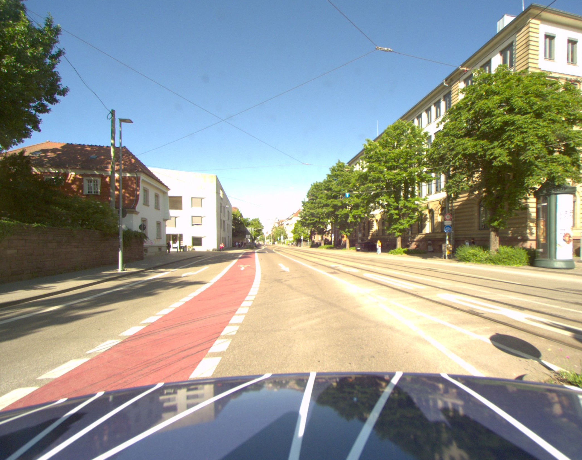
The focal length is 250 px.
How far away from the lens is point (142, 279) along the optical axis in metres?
13.3

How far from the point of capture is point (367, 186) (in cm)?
2500

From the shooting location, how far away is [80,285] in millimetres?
11483

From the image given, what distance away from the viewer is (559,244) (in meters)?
12.2

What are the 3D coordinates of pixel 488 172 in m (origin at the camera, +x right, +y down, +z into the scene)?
(12.48, -3.60, 15.15)

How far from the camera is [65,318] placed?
674 cm

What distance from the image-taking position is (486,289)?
7780 mm

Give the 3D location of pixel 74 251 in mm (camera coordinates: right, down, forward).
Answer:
(-11715, 1258, 15088)

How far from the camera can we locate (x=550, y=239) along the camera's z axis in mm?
12455

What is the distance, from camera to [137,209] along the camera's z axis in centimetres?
2397

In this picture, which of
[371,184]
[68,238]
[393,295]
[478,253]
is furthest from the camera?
[371,184]

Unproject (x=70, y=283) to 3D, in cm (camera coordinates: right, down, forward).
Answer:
(-936, 235, 1172)

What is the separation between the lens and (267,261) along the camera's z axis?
853 inches

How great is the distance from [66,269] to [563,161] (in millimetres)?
26408

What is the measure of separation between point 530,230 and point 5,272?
3118cm

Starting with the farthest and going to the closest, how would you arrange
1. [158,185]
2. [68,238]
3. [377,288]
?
[158,185]
[68,238]
[377,288]

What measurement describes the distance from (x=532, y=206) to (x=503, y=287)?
1605 centimetres

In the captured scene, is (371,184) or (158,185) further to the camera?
(158,185)

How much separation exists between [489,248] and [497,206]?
338 cm

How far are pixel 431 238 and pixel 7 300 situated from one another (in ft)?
110

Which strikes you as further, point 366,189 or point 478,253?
point 366,189

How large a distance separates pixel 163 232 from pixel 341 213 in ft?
80.7
